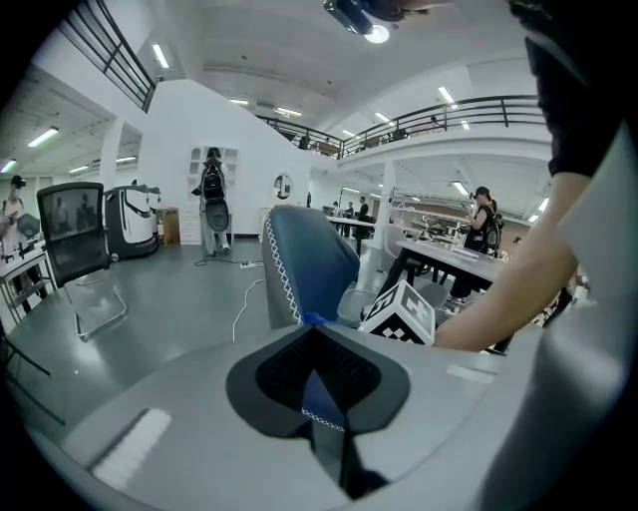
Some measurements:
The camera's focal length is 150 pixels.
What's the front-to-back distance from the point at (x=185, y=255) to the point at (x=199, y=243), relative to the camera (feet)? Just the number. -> 1.7
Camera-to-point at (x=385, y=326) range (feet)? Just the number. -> 0.5
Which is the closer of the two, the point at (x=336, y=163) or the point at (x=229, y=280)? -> point at (x=229, y=280)
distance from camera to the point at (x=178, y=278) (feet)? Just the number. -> 4.1
